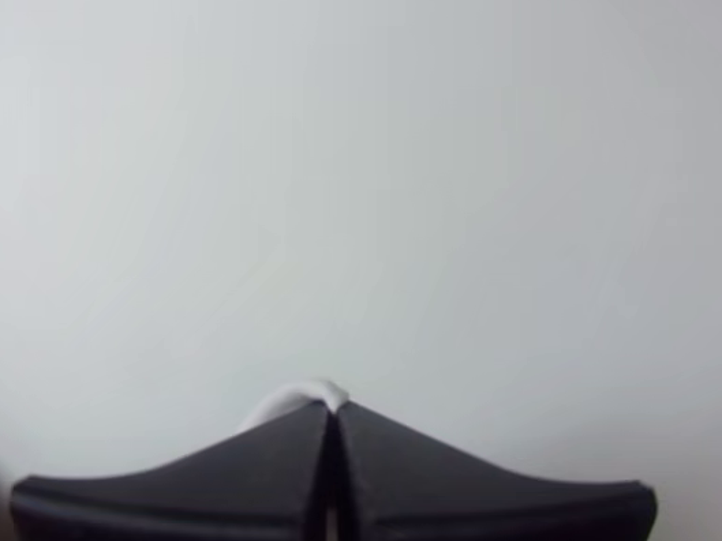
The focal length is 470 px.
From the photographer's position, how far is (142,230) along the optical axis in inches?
13.58

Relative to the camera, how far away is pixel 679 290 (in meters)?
0.28

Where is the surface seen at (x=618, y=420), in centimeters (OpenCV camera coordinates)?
(19.0, 10.6, 29.4)

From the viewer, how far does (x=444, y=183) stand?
307 millimetres

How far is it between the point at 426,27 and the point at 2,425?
1.839 ft

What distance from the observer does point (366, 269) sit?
31.8cm

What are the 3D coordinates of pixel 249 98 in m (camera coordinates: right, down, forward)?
(-0.081, -0.128, 0.327)

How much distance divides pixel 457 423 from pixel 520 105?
22.3 cm

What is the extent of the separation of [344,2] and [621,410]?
14.21 inches

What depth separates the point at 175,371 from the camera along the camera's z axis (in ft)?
1.13

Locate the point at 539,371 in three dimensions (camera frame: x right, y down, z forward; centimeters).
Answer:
(12.3, 6.8, 30.2)

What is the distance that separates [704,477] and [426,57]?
1.299ft

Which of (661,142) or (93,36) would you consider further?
(93,36)

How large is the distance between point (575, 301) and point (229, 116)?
28.0 cm

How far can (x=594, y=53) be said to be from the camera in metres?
0.28

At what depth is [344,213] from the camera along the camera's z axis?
31.9 centimetres

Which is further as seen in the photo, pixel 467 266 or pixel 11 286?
pixel 11 286

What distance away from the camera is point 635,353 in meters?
0.29

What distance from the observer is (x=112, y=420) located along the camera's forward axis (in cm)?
35.7

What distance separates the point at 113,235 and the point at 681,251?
1.438ft

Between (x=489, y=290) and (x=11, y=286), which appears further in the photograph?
(x=11, y=286)
